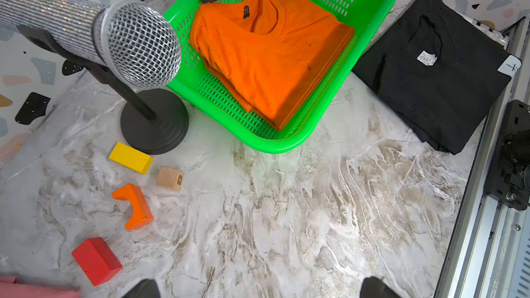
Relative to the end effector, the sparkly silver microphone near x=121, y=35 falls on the left.
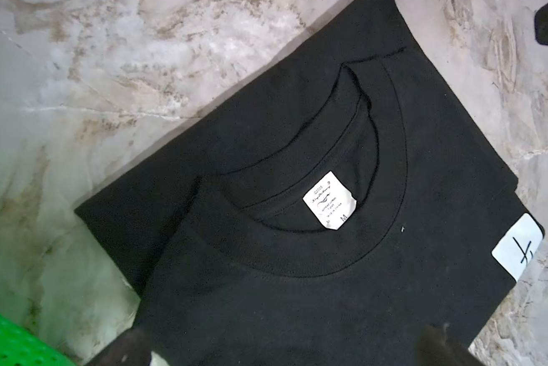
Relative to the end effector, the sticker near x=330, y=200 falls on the right.
